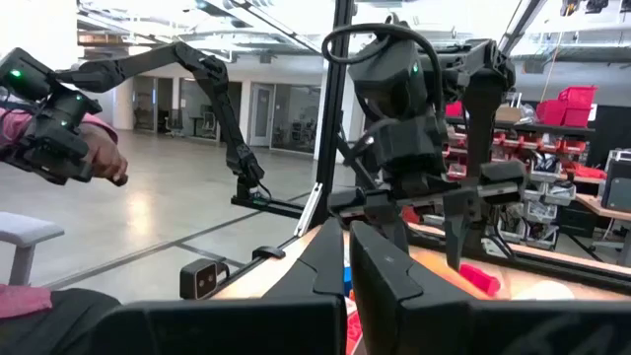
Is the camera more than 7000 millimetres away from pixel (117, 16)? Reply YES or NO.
NO
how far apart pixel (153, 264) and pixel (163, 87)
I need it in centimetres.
~384.4 centimetres
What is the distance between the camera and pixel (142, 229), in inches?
~104.8 inches
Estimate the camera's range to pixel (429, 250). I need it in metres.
~0.711 metres
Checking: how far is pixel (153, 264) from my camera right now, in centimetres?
~213.4 centimetres
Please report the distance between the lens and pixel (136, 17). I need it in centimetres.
~465.1 centimetres
